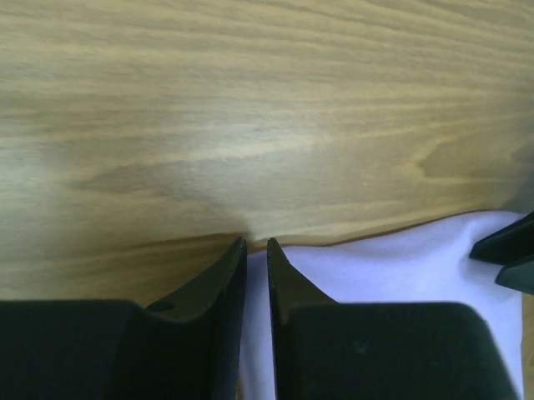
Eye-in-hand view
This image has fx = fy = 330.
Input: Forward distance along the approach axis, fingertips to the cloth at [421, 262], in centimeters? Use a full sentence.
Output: For the fingertips to be even with the cloth, the arm must advance 2.2 centimetres.
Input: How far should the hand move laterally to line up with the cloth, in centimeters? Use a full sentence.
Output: The TCP must translate sideways to align with the cloth, by 10.3 centimetres to the right.
